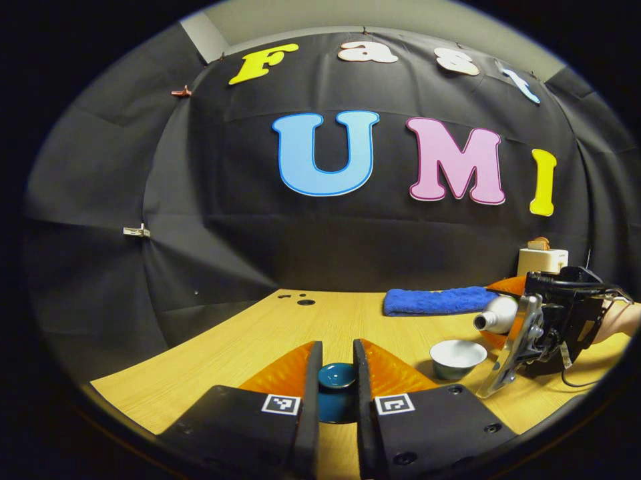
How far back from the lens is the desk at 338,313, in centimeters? 51
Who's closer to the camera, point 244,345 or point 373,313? point 244,345
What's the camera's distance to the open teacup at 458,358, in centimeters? 20
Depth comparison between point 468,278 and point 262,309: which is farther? point 468,278
